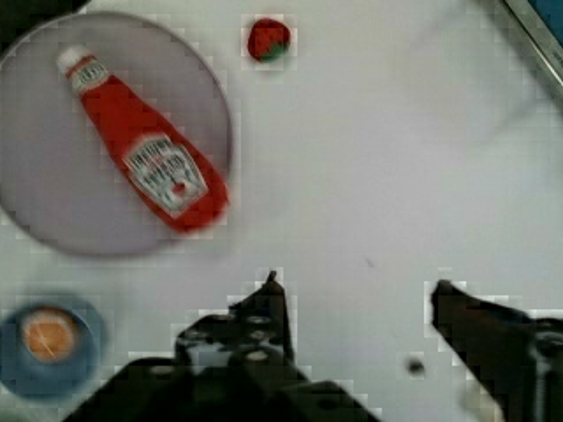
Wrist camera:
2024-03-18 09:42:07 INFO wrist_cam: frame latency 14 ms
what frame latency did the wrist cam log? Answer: 14 ms
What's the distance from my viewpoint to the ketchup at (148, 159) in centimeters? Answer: around 48.5 cm
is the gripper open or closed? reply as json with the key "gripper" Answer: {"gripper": "open"}
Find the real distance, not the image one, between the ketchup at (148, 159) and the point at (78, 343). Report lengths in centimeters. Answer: around 20.0 cm
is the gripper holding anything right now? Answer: no, nothing between the fingers
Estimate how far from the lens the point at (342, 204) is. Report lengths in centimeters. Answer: around 55.0 cm
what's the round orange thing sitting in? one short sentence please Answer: the round orange thing is in a small blue bowl.
